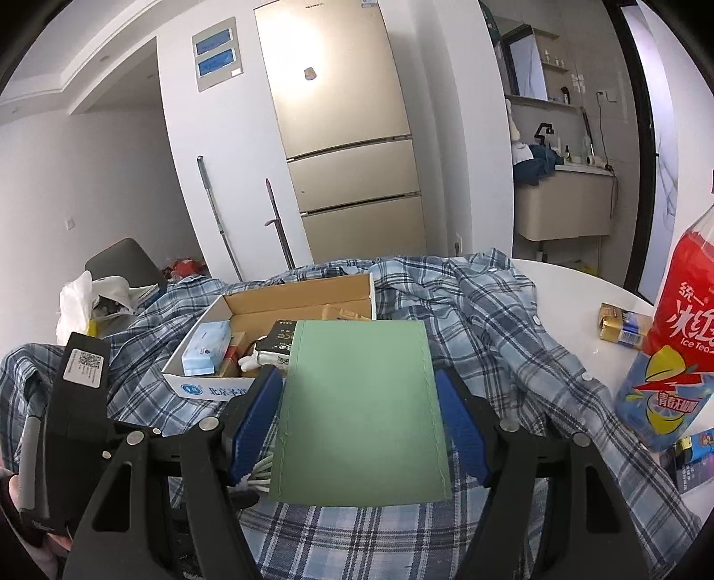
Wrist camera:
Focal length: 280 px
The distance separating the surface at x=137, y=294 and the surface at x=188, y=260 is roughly 2.57 m.
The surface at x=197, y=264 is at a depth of 2.84 m.
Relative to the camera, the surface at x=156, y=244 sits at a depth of 2.55 m.
